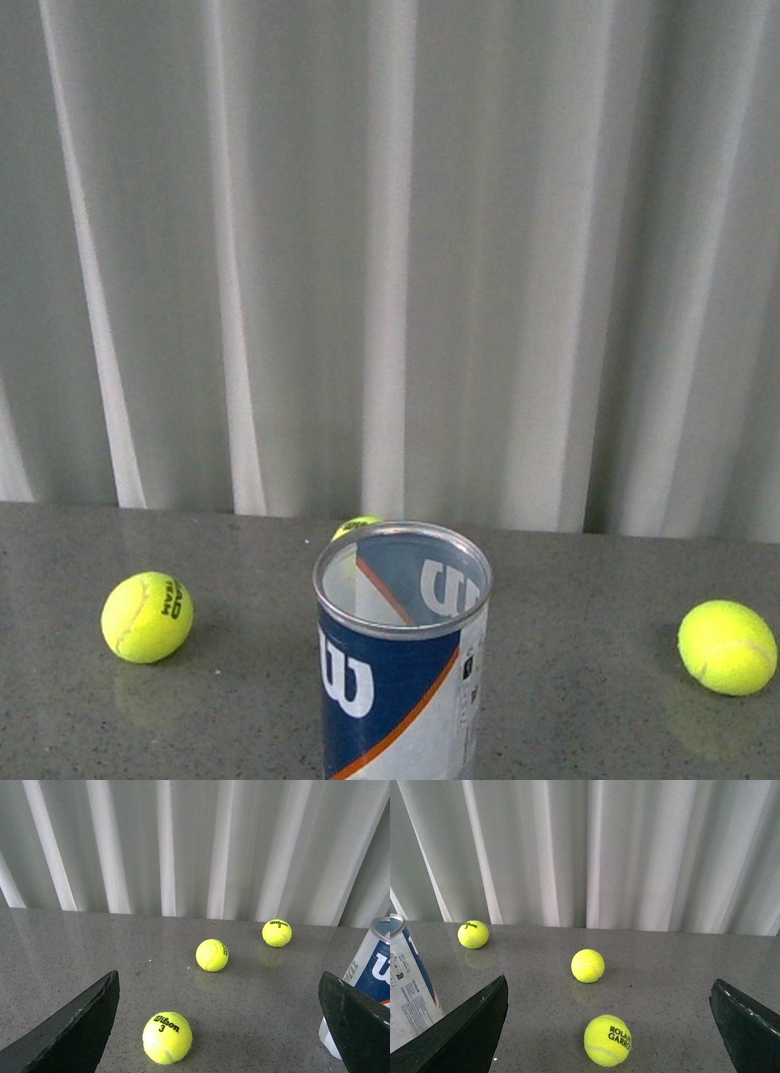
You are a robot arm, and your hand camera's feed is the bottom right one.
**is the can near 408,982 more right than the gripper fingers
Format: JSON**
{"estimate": false}

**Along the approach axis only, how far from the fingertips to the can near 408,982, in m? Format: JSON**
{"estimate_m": 0.118}

